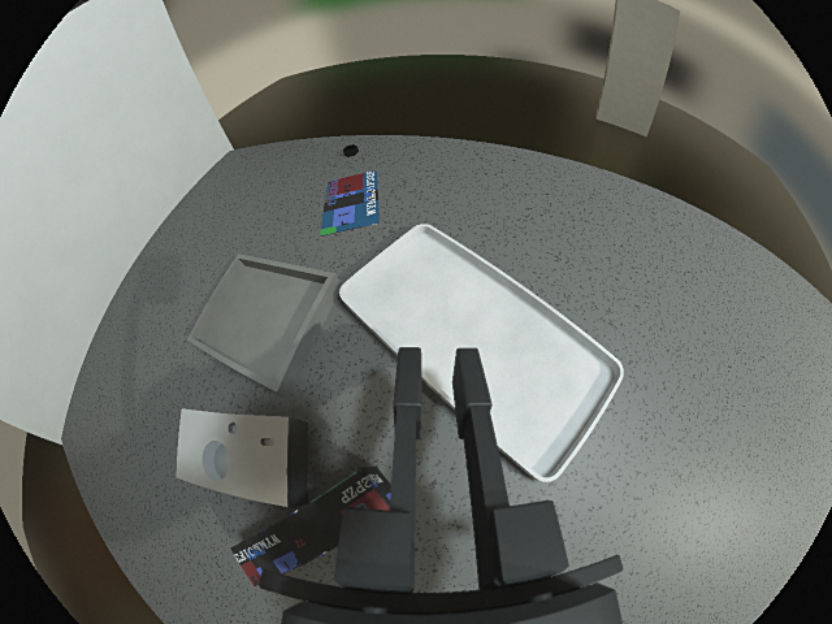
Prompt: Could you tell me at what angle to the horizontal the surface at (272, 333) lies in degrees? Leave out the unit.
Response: 0

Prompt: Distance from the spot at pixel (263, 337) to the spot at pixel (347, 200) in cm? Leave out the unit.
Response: 14.8

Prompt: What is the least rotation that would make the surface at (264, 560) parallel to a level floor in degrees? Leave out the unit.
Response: 0

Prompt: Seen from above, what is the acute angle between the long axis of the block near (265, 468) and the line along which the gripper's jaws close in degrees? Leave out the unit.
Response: 4

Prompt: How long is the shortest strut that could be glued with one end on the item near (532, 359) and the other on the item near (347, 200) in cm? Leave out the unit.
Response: 3.7

